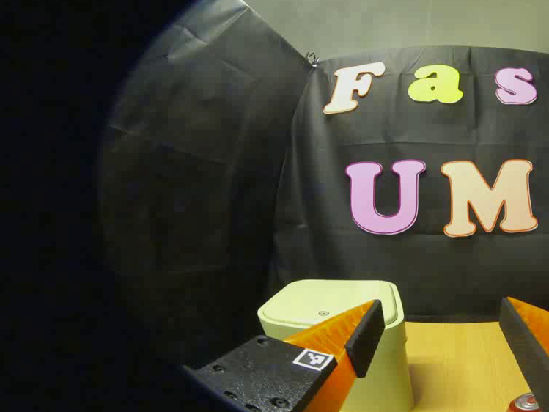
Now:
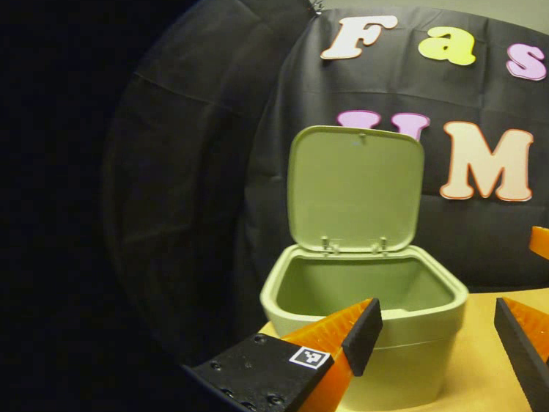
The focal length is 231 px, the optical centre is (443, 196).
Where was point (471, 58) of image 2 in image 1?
[459, 94]
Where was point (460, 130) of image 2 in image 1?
[457, 170]
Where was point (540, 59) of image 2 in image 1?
[529, 80]
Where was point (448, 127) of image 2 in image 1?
[444, 168]
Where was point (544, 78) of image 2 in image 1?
[536, 100]
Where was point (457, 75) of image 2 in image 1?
[447, 114]
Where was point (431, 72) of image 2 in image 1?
[422, 116]
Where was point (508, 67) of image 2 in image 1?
[497, 96]
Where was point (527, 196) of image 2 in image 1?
[533, 225]
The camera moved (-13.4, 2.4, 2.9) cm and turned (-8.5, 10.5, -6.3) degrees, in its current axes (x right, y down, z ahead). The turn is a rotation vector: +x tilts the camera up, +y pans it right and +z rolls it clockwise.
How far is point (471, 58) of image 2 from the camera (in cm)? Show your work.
Same point in image 1: (459, 94)
Lens distortion: too large to triangulate
Estimated depth: about 73.2 cm
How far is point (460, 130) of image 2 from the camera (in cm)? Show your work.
Same point in image 1: (457, 170)
Lens distortion: too large to triangulate
Estimated depth: about 73.4 cm
